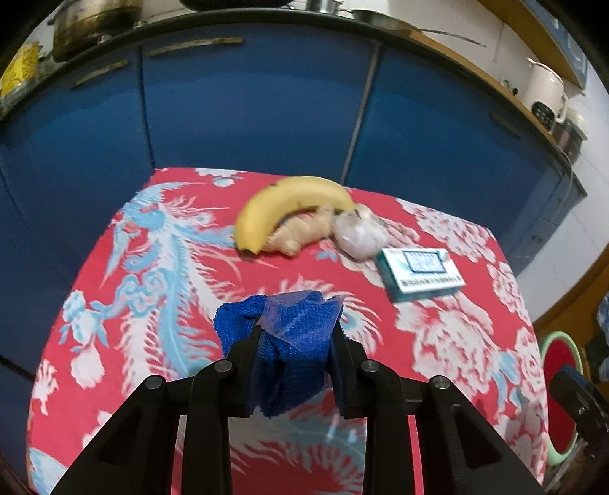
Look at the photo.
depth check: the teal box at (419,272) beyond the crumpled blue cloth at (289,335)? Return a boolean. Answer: True
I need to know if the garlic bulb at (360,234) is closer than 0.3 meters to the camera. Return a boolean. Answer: True
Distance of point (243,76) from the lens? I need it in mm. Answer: About 276 millimeters
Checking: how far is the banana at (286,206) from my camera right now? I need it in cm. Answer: About 23.2 centimeters
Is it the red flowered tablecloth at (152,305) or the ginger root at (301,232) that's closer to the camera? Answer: The red flowered tablecloth
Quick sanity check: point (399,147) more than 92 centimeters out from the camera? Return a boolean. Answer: False
